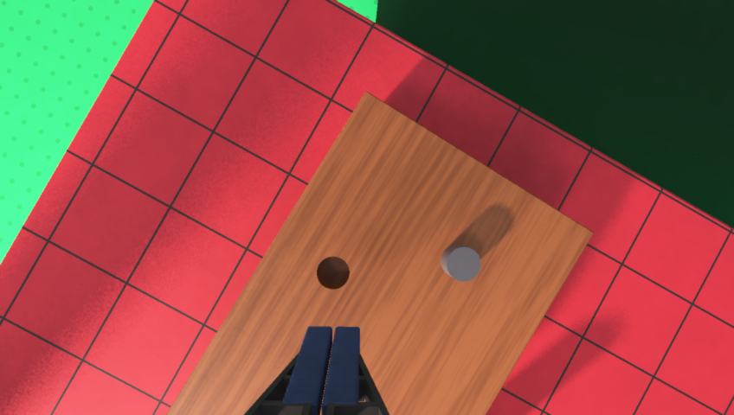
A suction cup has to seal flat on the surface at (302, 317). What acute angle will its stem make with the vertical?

0 deg

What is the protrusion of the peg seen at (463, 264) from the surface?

1.1 cm

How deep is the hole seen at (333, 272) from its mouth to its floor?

1.3 cm

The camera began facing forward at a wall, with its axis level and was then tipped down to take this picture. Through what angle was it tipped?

88 deg

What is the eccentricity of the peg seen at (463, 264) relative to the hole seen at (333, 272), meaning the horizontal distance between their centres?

6.0 cm

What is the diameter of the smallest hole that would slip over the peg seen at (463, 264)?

1.6 cm

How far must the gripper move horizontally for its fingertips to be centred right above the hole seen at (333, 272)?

1.4 cm

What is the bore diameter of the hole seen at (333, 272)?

1.6 cm

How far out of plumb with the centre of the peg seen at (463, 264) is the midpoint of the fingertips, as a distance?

6.0 cm

